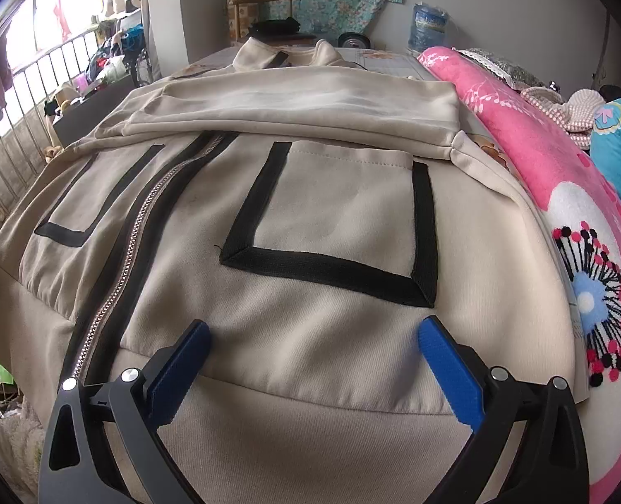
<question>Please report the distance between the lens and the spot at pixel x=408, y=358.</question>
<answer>~9.9 centimetres</answer>
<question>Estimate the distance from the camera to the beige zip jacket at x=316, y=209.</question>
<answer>~14.5 centimetres</answer>
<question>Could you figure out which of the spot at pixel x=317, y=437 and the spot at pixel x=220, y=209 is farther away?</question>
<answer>the spot at pixel x=220, y=209</answer>
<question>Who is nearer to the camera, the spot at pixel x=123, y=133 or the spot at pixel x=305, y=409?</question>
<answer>the spot at pixel x=305, y=409</answer>
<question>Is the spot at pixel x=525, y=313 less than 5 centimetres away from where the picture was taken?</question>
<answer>no</answer>
